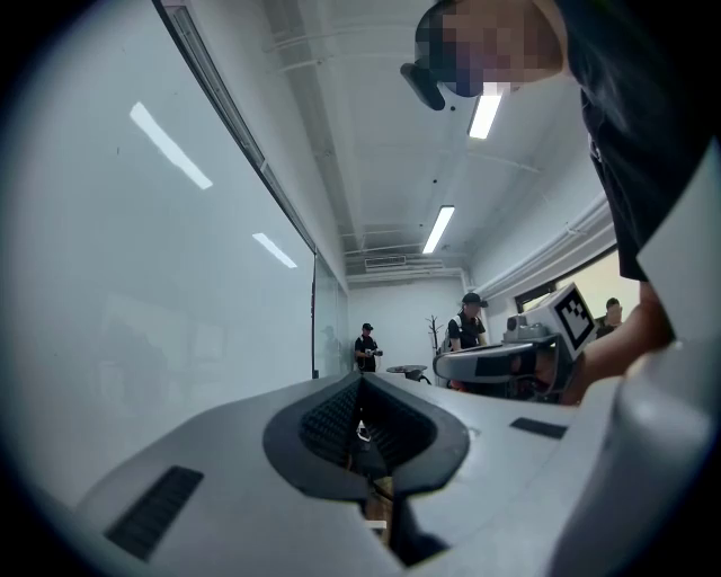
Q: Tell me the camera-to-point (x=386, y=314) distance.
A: 4.07 metres
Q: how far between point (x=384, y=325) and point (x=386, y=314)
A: 0.26 metres
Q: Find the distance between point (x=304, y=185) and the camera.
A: 1.64 metres
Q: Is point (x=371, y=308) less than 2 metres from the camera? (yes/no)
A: No
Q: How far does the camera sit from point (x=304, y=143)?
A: 1.58 metres
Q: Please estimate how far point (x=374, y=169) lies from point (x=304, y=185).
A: 1.11 metres
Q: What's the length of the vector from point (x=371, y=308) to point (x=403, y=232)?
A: 1.95 metres
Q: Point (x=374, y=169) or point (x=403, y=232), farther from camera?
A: Point (x=403, y=232)
